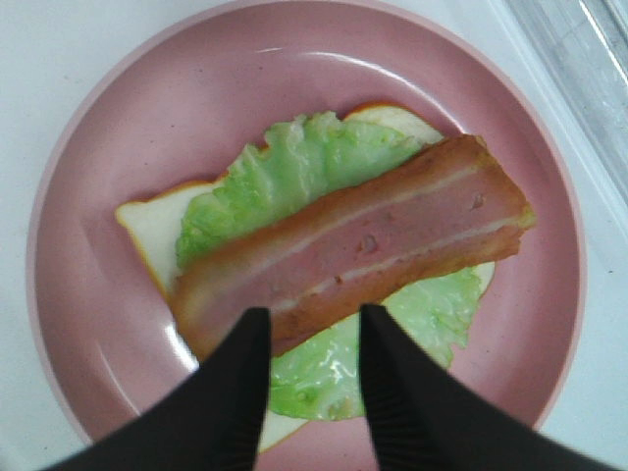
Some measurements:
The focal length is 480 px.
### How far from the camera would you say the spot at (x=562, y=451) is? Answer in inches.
2.5

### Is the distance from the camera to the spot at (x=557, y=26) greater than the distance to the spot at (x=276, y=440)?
Yes

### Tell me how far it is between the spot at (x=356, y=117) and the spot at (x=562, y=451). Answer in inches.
5.7

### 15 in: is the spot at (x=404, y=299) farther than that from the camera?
No

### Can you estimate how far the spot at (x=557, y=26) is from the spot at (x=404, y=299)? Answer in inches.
5.7

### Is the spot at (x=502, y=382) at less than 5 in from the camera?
No

